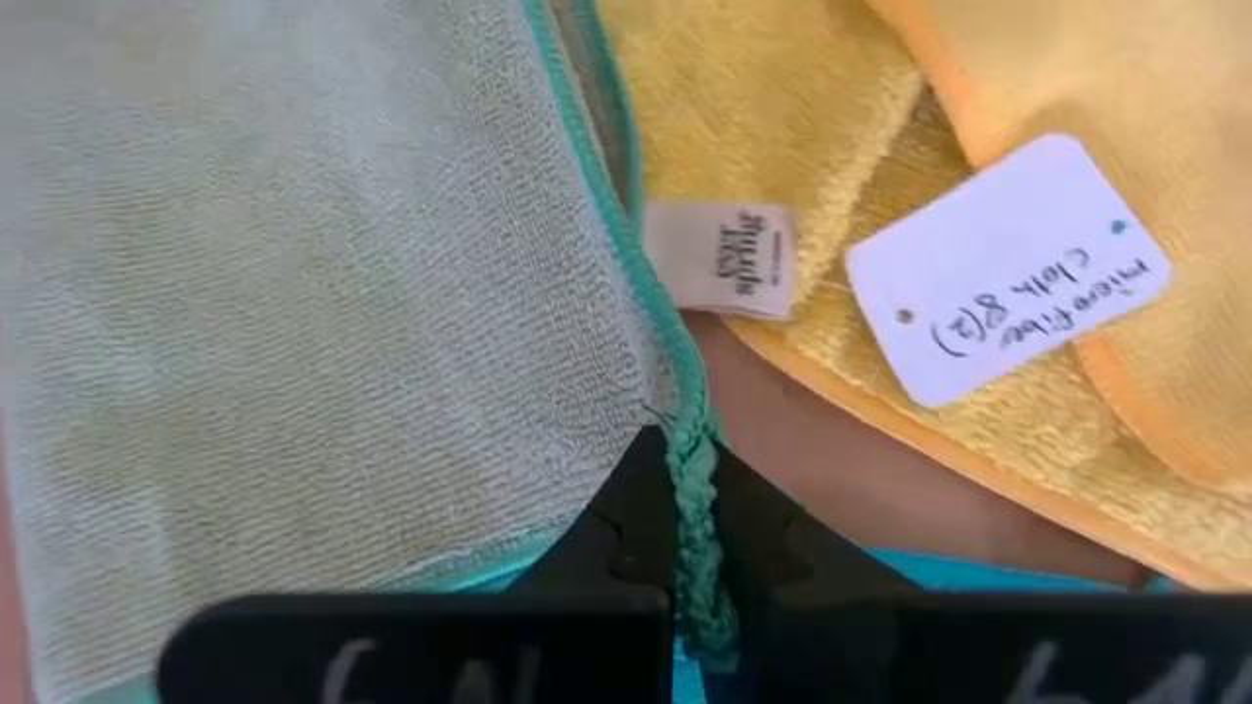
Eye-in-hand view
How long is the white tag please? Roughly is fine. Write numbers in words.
five centimetres
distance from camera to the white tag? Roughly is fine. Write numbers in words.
eleven centimetres
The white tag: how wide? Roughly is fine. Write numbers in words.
three centimetres
